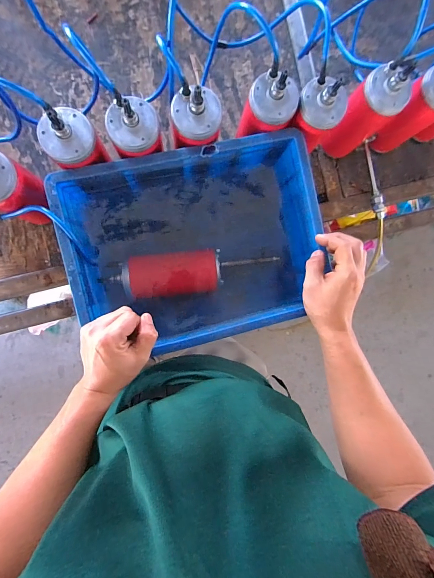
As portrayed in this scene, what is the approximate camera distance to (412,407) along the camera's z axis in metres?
1.477

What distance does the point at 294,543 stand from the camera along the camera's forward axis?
0.630 feet

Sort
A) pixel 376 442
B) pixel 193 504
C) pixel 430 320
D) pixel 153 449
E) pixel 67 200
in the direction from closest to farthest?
pixel 193 504, pixel 153 449, pixel 376 442, pixel 67 200, pixel 430 320

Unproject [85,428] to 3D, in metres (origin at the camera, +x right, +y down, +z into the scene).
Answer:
(-0.164, 0.173, 0.367)

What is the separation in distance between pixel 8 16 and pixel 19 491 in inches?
30.13

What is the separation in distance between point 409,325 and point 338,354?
1.306 m

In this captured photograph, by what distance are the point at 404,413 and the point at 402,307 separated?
1.751 ft

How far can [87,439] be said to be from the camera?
368 mm

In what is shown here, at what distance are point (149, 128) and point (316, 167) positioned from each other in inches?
14.50

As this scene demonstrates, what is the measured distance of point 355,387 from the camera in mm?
404

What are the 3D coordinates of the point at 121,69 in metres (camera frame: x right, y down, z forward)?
(-0.183, -0.421, 0.568)

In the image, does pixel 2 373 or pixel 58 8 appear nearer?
pixel 58 8

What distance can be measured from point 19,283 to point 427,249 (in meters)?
1.674

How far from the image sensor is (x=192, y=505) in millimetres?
223

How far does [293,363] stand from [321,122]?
1134 millimetres

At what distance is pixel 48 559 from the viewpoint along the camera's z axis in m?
0.201

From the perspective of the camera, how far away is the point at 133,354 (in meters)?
0.383

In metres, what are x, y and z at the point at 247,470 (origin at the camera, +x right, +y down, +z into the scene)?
(0.027, 0.158, 0.258)

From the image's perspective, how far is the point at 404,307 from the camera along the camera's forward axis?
145.8 cm

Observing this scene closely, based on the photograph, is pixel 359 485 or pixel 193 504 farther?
pixel 359 485

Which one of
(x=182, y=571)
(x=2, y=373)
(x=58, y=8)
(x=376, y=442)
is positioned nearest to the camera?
(x=182, y=571)

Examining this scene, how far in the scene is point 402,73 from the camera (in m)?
0.431

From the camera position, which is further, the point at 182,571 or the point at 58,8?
the point at 58,8
